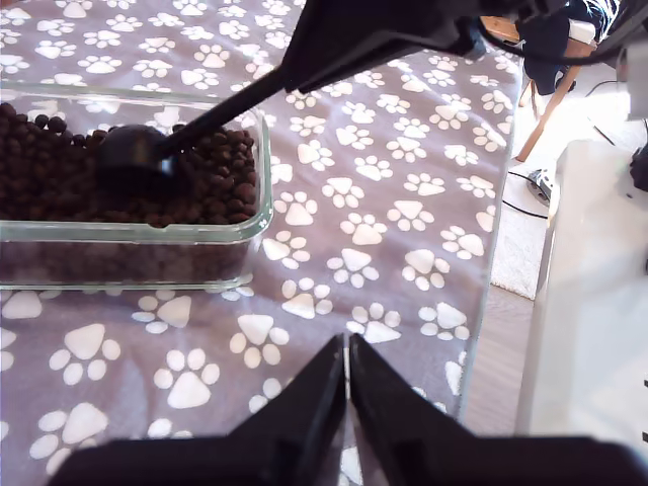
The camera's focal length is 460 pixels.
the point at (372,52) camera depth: 0.20 m
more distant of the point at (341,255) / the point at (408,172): The point at (408,172)
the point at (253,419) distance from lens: 0.09 m
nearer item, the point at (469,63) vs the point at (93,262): The point at (93,262)
